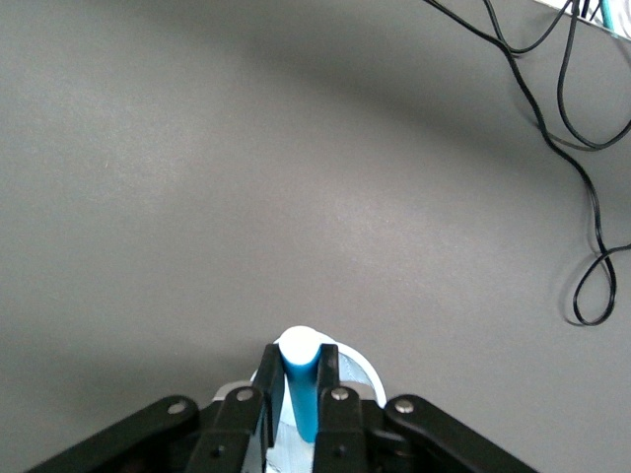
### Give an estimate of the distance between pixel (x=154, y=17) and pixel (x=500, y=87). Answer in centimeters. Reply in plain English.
The distance from pixel (x=154, y=17) to pixel (x=500, y=87) is 35.3 cm.

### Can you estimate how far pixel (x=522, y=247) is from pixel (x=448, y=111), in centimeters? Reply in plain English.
The segment joining pixel (x=448, y=111) and pixel (x=522, y=247) has a length of 15.1 cm.

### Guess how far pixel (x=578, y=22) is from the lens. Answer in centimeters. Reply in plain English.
Seen from the camera, pixel (x=578, y=22) lies at a depth of 40.9 cm.

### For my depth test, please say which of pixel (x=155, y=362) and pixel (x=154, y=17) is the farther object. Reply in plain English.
Ranking pixel (x=155, y=362) and pixel (x=154, y=17) by depth, the farther comes out as pixel (x=154, y=17).

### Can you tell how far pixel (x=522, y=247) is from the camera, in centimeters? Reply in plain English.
The camera's distance to pixel (x=522, y=247) comes out to 36.0 cm.

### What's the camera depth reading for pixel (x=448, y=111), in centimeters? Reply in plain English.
Pixel (x=448, y=111) has a depth from the camera of 37.8 cm.

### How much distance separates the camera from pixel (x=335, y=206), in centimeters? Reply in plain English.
From the viewpoint of this photo, pixel (x=335, y=206) is 35.3 cm away.

